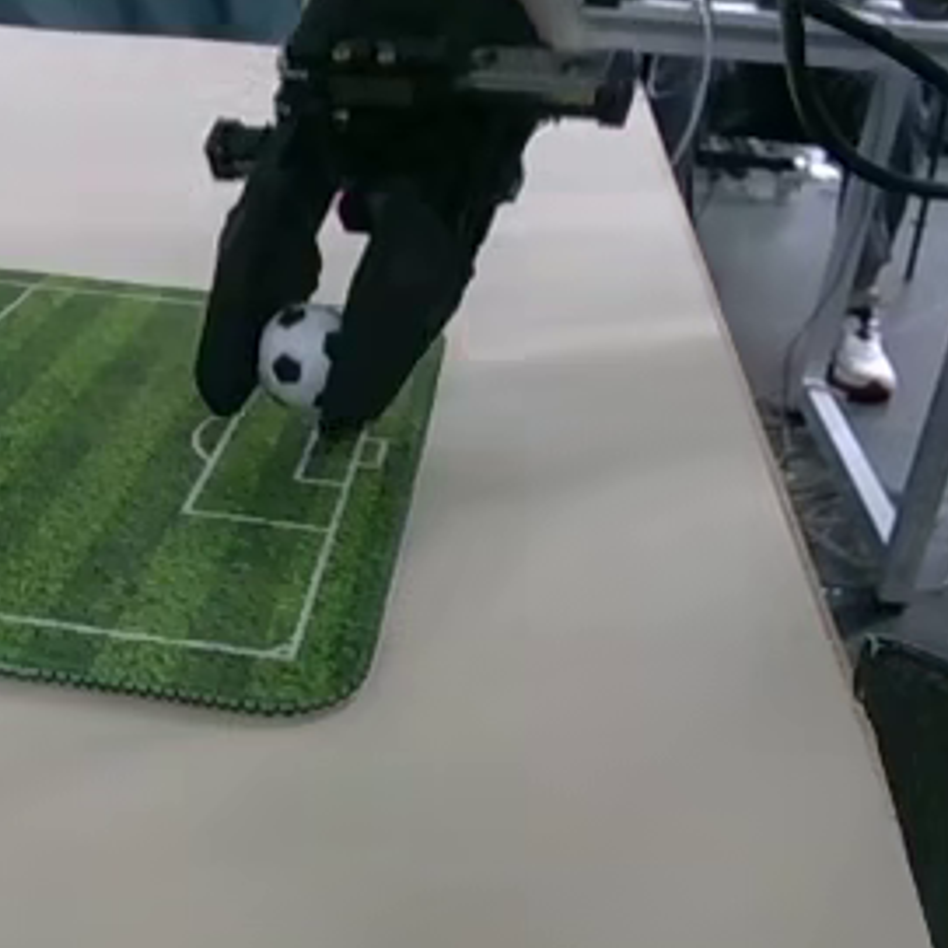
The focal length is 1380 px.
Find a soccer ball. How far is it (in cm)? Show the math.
Location: (306, 337)
Endpoints: (280, 401), (312, 305)
Size in pixels = sqrt((312 - 280)^2 + (401 - 305)^2) = 101 px
Physical size: about 2.2 cm
Depth = focal length * physical size / size in pixels = 1380 * 2.2 / 101 = 30.1 cm
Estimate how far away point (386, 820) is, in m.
0.194
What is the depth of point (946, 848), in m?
0.091
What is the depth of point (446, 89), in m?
0.282
